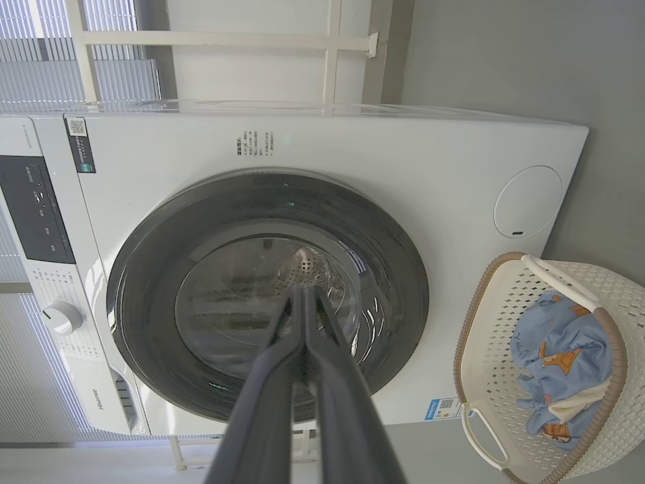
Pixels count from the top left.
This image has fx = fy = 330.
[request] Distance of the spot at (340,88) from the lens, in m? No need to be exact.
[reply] About 1.09 metres.
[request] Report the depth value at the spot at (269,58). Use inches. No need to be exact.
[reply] About 40 inches.
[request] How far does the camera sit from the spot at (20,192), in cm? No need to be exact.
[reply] About 39 centimetres.
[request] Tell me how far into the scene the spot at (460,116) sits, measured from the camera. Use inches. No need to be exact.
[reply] About 18 inches.
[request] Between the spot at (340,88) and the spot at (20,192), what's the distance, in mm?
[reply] About 942 millimetres.
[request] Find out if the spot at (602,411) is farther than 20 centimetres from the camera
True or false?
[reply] True.
